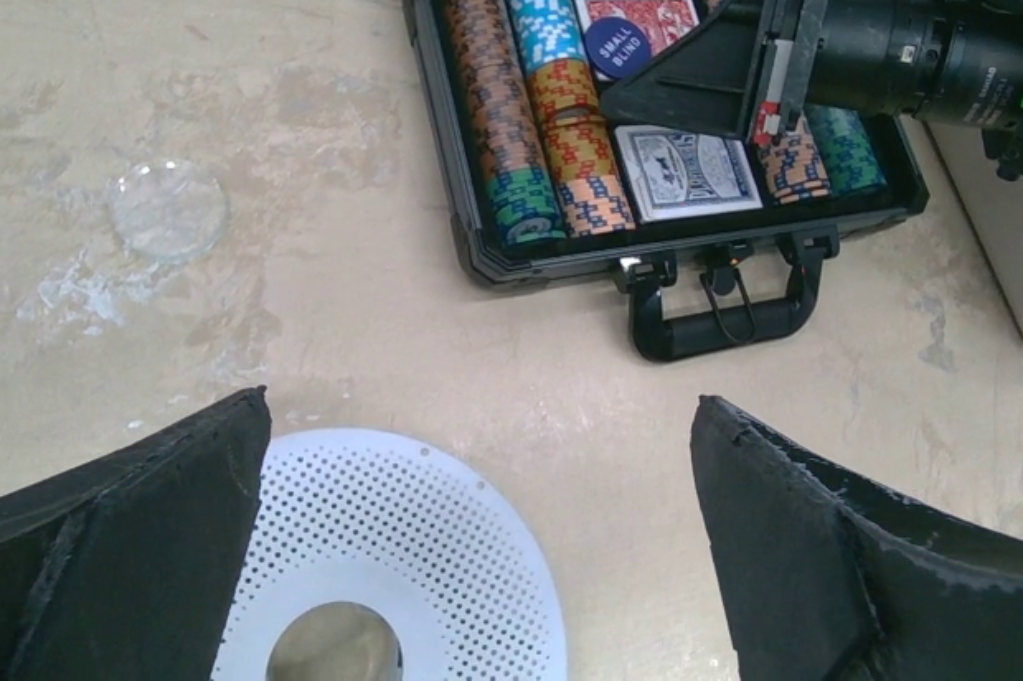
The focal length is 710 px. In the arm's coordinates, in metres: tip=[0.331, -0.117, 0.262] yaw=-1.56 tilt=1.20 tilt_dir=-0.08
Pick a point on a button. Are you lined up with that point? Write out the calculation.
Button: at (617, 48)
Where the gripper would land if lowered vertically: (395, 481)
Gap right in the picture ≈ 0.129 m
Gap up in the picture ≈ 0.281 m
Picture right, in the arm's axes = (cos(yaw), sin(yaw)) = (cos(-1.56), sin(-1.56)) = (0.011, -1.000)
Picture up, in the arm's axes = (-sin(yaw), cos(yaw)) = (1.000, 0.011)
Move = gap right × picture right + gap up × picture up = 0.129 × (0.011, -1.000) + 0.281 × (1.000, 0.011) = (0.282, -0.126) m
New position = tip + move = (0.331, -0.117) + (0.282, -0.126) = (0.613, -0.243) m
Distance to move = √(0.282² + (-0.126)²) = 0.309 m
Lined up (within 0.02 m)? 0.309 ≥ 0.02, so no
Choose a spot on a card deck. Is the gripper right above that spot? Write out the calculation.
Card deck: at (667, 9)
Where the gripper would land if lowered vertically: (395, 481)
Gap right in the picture ≈ 0.169 m
Gap up in the picture ≈ 0.324 m
Picture right, in the arm's axes = (cos(yaw), sin(yaw)) = (cos(-1.56), sin(-1.56)) = (0.011, -1.000)
Picture up, in the arm's axes = (-sin(yaw), cos(yaw)) = (1.000, 0.011)
Move = gap right × picture right + gap up × picture up = 0.169 × (0.011, -1.000) + 0.324 × (1.000, 0.011) = (0.326, -0.165) m
New position = tip + move = (0.331, -0.117) + (0.326, -0.165) = (0.657, -0.282) m
Distance to move = √(0.326² + (-0.165)²) = 0.365 m
Lined up (within 0.02 m)? 0.365 ≥ 0.02, so no
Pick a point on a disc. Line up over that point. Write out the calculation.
Disc: at (452, 549)
Where the gripper would land if lowered vertically: (395, 481)
Gap right in the picture ≈ 0.028 m
Gap up in the picture ≈ -0.028 m
Picture right, in the arm's axes = (cos(yaw), sin(yaw)) = (cos(-1.56), sin(-1.56)) = (0.011, -1.000)
Picture up, in the arm's axes = (-sin(yaw), cos(yaw)) = (1.000, 0.011)
Move = gap right × picture right + gap up × picture up = 0.028 × (0.011, -1.000) + (-0.028) × (1.000, 0.011) = (-0.028, -0.028) m
New position = tip + move = (0.331, -0.117) + (-0.028, -0.028) = (0.303, -0.145) m
Distance to move = √((-0.028)² + (-0.028)²) = 0.040 m
Lined up to begin with (within 0.02 m)? 0.040 ≥ 0.02, so no
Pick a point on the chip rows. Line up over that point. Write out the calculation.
Chip rows: at (502, 88)
Where the gripper would land if lowered vertically: (395, 481)
Gap right in the picture ≈ 0.048 m
Gap up in the picture ≈ 0.222 m
Picture right, in the arm's axes = (cos(yaw), sin(yaw)) = (cos(-1.56), sin(-1.56)) = (0.011, -1.000)
Picture up, in the arm's axes = (-sin(yaw), cos(yaw)) = (1.000, 0.011)
Move = gap right × picture right + gap up × picture up = 0.048 × (0.011, -1.000) + 0.222 × (1.000, 0.011) = (0.223, -0.046) m
New position = tip + move = (0.331, -0.117) + (0.223, -0.046) = (0.554, -0.163) m
Distance to move = √(0.223² + (-0.046)²) = 0.228 m
Lined up to begin with (within 0.02 m)? 0.228 ≥ 0.02, so no
